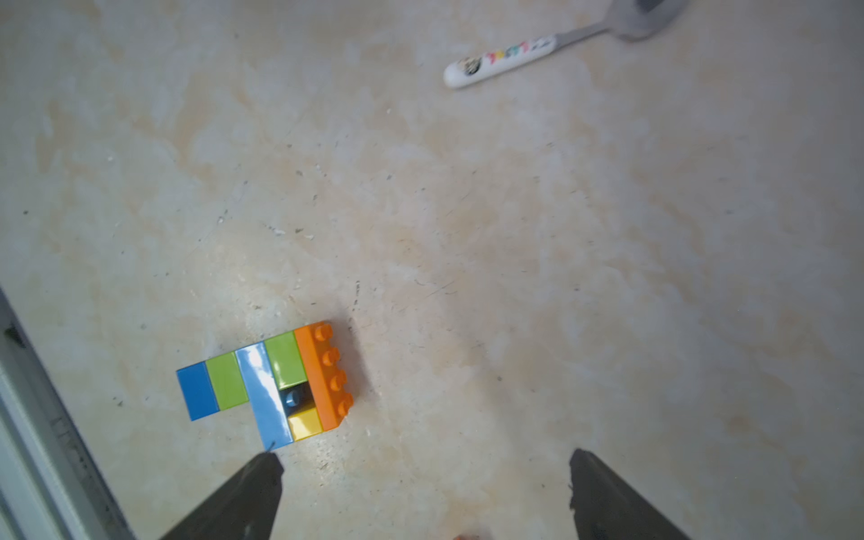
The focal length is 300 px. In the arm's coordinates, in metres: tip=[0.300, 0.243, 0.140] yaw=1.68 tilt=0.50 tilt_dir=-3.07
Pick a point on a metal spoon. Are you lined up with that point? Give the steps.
Metal spoon: at (537, 51)
Spot straight below the gripper: (423, 367)
Error right in the picture ≈ 0.078 m
Error up in the picture ≈ 0.211 m
Picture right, in the arm's axes = (cos(yaw), sin(yaw)) = (cos(1.68), sin(1.68)) = (-0.109, 0.994)
Picture up, in the arm's axes = (-sin(yaw), cos(yaw)) = (-0.994, -0.109)
Move = error right × picture right + error up × picture up = 0.078 × (-0.109, 0.994) + 0.211 × (-0.994, -0.109) = (-0.218, 0.055) m
Target = tip + move = (0.300, 0.243) + (-0.218, 0.055) = (0.082, 0.298) m
Distance to move = √((-0.218)² + 0.055²) = 0.225 m
Lined up (within 0.02 m)? 0.225 ≥ 0.02, so no
